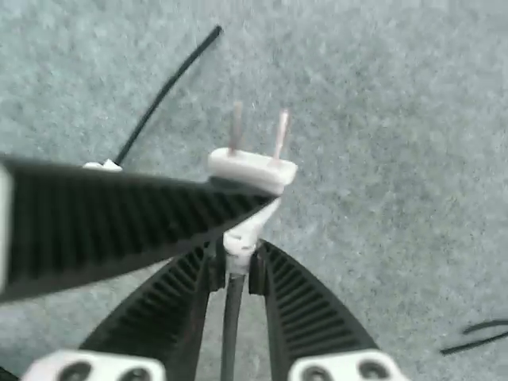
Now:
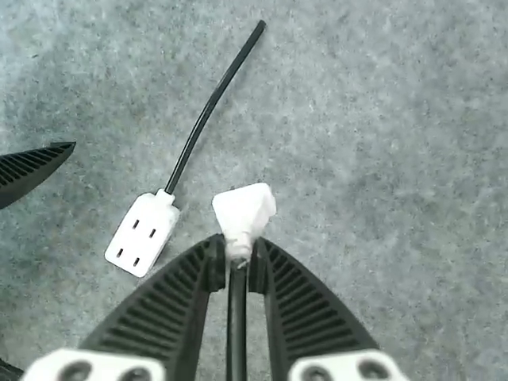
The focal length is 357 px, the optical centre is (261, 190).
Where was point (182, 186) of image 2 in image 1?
[131, 161]
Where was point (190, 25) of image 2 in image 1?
[155, 18]
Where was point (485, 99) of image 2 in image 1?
[394, 120]
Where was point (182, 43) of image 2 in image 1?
[146, 32]
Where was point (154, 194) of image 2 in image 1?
[101, 164]
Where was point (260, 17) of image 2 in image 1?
[218, 22]
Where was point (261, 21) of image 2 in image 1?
[218, 26]
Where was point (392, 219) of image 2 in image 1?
[313, 211]
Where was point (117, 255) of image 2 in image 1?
hidden
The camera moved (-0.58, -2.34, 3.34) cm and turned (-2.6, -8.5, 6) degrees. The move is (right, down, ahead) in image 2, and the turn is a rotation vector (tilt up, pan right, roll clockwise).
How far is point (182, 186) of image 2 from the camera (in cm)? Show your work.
Match in image 1: (131, 161)
Lens distortion: small
Without the rotation = (131, 161) rotated by (2.6, 8.5, -6) degrees = (185, 157)
Parallax in y = 157 - 186 = -29 px
Pixels from centre = 157 - 190 = -33 px
Depth = (focal length * move down - pixels from centre * move ahead) / parallax = (357 * (-2.34) - (-33) * 3.34) / (-29) = (-835.38 - (-110.22)) / (-29) = -725.16 / (-29) = 25.0 cm
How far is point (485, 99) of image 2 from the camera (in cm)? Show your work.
Match in image 1: (394, 120)
Lens distortion: small
Without the rotation = (394, 120) rotated by (2.6, 8.5, -6) degrees = (450, 80)
Parallax in x = 450 - 485 = -35 px
Pixels from centre = 450 - 261 = 189 px
Depth = (focal length * move right - pixels from centre * move ahead) / parallax = (357 * (-0.58) - 189 * 3.34) / (-35) = (-207.06 - 631.26) / (-35) = -838.32 / (-35) = 24.0 cm
